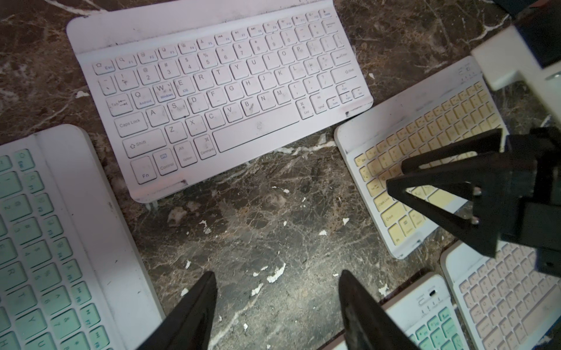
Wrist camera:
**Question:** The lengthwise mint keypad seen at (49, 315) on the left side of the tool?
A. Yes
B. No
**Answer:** A

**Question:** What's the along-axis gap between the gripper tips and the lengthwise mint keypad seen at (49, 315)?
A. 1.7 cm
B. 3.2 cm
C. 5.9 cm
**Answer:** A

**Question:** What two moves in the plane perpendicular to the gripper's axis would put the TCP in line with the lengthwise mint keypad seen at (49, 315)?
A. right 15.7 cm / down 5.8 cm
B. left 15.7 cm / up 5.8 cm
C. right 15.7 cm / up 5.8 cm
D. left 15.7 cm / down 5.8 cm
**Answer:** D

